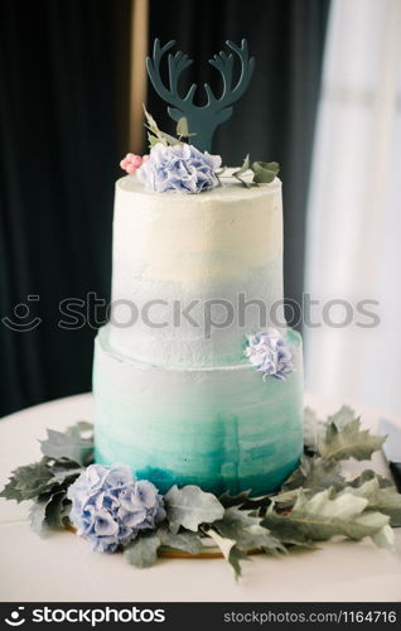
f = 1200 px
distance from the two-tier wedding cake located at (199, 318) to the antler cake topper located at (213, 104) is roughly 21.8 centimeters
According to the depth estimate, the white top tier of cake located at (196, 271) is 113.7 centimeters from the camera.
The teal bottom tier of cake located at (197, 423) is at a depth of 114.8 centimeters.
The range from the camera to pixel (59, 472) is 121.9 centimeters.
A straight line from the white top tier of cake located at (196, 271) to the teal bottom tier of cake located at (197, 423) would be 14.5 centimeters long.
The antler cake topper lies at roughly 119.1 centimeters from the camera.
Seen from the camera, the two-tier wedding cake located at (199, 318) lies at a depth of 114.6 centimeters.
